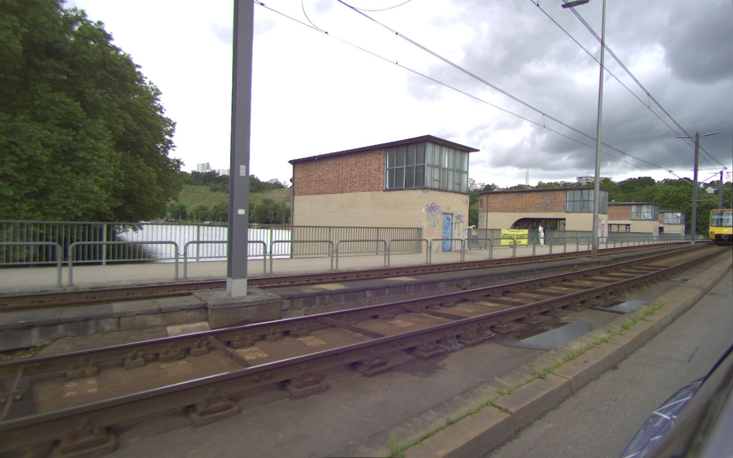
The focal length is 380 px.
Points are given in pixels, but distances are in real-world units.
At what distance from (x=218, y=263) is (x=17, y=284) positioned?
4.71 m

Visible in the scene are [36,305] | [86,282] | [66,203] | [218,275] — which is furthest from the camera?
[66,203]

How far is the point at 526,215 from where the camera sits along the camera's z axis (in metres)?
42.2

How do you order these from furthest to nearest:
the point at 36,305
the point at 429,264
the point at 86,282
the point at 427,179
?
the point at 427,179 > the point at 429,264 > the point at 86,282 > the point at 36,305

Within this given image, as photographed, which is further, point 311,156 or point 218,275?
point 311,156

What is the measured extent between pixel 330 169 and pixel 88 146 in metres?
15.9

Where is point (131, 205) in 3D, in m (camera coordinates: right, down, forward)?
(-31.49, -2.58, 51.78)

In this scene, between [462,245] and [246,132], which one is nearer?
[246,132]

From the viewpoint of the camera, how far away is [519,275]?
10.0 metres

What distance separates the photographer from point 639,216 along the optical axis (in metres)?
57.2

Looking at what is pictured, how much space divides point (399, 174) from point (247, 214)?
48.7 ft

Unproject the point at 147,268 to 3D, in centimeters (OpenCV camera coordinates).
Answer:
(-584, 116, 1033)

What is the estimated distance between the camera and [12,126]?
2080 centimetres

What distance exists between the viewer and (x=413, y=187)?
18966 mm

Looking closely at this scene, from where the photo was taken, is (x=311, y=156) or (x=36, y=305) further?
(x=311, y=156)

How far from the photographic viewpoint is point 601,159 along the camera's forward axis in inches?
571

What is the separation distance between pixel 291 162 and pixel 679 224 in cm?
8253

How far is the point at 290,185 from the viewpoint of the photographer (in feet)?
93.3

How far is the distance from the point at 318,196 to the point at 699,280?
19.3 metres

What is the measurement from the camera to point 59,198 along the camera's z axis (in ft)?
75.2

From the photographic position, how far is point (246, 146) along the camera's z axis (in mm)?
5621

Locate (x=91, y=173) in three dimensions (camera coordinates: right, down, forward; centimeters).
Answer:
(-1770, -323, 2483)

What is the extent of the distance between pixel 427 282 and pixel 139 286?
20.8 ft
